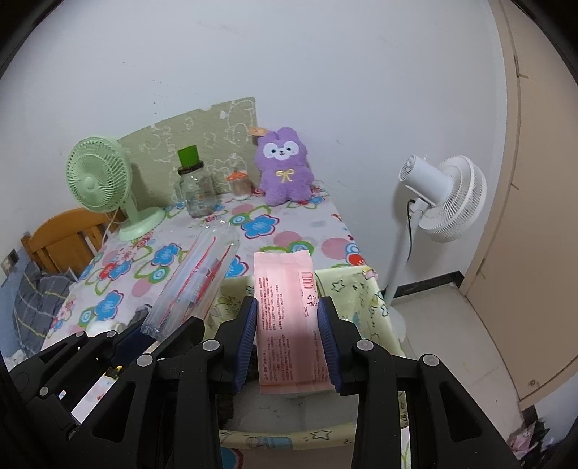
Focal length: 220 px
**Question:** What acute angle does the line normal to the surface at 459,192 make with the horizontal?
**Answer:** 28 degrees

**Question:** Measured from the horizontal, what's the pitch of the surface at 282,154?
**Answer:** 41 degrees

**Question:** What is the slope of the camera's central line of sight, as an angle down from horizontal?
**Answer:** 33 degrees

